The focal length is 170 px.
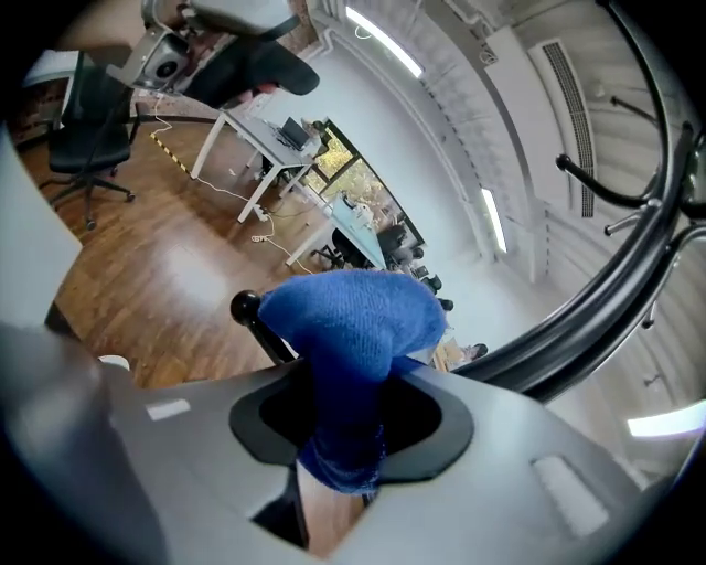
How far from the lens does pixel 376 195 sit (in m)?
3.408

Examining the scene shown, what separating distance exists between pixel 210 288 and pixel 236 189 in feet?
4.503

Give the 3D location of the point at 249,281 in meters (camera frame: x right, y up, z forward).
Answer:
(-0.878, -0.035, 1.256)

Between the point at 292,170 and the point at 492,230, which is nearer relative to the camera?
the point at 292,170

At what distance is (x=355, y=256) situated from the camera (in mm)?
1931

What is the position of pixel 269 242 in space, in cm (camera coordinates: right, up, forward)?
(-93.0, 38.8, 168.1)

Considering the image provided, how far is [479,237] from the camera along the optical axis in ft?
9.747

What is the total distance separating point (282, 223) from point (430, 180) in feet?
9.813

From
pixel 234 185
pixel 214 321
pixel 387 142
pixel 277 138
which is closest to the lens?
pixel 214 321

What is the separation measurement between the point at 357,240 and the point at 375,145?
2472 millimetres

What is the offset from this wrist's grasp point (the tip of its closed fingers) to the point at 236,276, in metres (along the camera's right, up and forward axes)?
(-0.945, 0.063, 1.070)

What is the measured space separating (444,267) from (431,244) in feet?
2.272

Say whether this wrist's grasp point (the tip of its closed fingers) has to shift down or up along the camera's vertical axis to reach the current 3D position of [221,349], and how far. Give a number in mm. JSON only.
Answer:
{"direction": "down", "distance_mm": 397}

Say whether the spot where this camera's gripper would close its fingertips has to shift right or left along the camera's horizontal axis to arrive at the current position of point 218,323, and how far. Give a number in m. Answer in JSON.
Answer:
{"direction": "left", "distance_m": 0.890}

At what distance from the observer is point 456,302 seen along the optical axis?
317.2 cm

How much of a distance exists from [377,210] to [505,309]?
3292mm

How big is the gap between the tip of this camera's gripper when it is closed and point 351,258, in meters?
1.867

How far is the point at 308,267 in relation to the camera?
6.597ft

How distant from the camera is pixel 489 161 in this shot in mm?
1920

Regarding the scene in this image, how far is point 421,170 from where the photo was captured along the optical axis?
2.899 m

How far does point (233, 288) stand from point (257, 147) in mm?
1153

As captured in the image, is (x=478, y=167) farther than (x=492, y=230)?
No

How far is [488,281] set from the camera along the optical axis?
291.4cm

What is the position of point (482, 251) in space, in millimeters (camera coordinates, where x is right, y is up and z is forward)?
(2845, 595, 3164)

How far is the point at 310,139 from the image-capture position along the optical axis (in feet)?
5.358

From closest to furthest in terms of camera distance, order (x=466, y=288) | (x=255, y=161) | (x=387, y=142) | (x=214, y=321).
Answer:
(x=214, y=321) < (x=255, y=161) < (x=387, y=142) < (x=466, y=288)

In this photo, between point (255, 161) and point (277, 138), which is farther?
point (255, 161)
